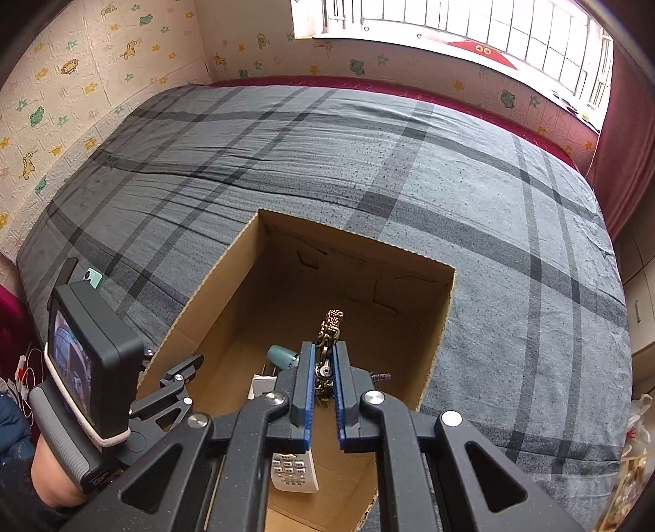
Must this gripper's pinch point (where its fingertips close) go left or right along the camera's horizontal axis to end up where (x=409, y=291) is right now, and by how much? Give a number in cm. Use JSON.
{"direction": "right", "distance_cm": 9.1}

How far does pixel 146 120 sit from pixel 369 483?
132.0cm

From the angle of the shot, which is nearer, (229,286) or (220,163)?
(229,286)

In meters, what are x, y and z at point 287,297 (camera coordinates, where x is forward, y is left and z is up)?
(0.326, 0.046, -0.017)

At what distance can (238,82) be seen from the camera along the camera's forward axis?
1.029 meters

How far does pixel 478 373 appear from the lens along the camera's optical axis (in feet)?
0.836

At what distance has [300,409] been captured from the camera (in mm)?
72

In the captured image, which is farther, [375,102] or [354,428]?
[375,102]

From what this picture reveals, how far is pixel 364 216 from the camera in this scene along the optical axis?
15.23 inches

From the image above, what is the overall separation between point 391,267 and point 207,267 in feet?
0.908

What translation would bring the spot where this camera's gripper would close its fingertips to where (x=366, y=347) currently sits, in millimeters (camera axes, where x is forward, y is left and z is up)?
(156, -50, -38)

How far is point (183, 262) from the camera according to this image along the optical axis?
1.220 ft

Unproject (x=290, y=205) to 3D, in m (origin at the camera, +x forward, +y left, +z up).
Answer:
(0.416, 0.056, 0.135)

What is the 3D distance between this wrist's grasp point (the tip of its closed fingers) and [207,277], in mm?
151

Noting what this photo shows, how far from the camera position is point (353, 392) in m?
0.080

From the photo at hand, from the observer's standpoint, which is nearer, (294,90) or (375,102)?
(375,102)

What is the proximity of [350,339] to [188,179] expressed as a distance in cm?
50.6

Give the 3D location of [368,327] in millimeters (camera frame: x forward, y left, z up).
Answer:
(297, -55, -53)

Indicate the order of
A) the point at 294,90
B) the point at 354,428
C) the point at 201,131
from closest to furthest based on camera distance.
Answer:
the point at 354,428, the point at 201,131, the point at 294,90

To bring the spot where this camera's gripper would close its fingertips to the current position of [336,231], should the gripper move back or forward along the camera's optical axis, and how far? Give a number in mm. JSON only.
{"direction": "forward", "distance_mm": 111}

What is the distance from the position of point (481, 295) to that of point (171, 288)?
18.33 inches

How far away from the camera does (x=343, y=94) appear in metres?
0.643

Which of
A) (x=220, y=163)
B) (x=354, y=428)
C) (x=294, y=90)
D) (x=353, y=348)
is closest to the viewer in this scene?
(x=354, y=428)

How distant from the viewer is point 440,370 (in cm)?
26.1

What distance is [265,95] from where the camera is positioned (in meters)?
0.687

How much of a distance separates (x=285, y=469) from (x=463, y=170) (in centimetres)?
60.2

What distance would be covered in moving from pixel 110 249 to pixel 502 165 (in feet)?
3.050
